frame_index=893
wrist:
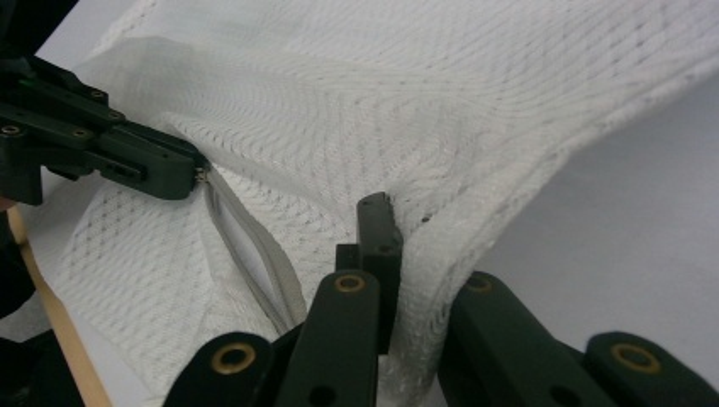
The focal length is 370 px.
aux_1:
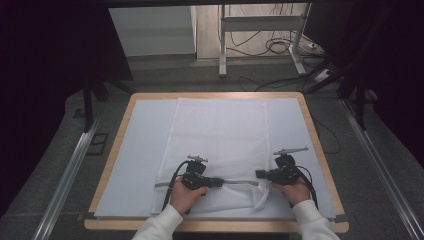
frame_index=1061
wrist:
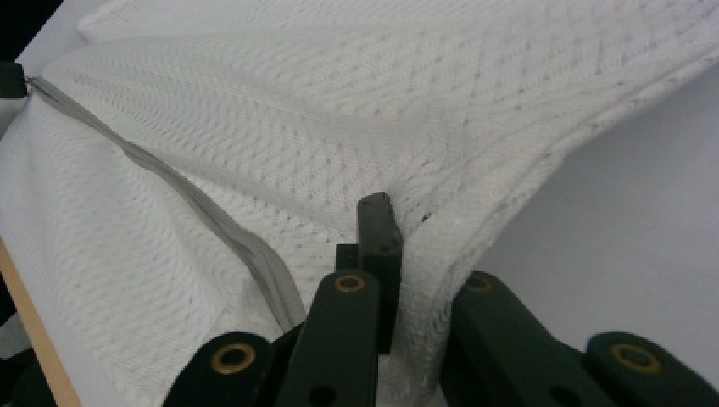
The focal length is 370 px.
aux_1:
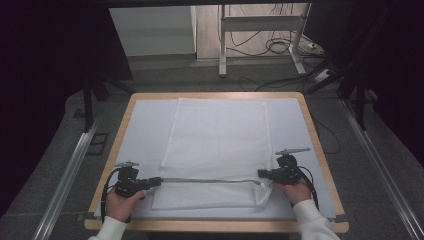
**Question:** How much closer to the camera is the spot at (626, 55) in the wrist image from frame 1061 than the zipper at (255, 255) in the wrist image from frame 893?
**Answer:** 2.3 inches

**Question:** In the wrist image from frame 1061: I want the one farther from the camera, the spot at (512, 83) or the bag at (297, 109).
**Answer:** The bag at (297, 109)

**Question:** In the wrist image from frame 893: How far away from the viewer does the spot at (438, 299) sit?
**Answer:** 2.9 inches

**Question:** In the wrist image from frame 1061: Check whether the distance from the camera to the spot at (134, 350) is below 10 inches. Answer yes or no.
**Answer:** Yes

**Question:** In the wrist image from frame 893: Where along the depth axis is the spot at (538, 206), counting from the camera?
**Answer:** 5.2 inches

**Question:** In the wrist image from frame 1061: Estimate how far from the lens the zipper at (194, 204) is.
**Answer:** 6.9 inches

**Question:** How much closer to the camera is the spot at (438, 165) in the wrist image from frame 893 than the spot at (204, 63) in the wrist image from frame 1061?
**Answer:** 3.3 inches

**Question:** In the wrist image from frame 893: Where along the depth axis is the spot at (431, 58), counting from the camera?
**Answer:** 6.2 inches

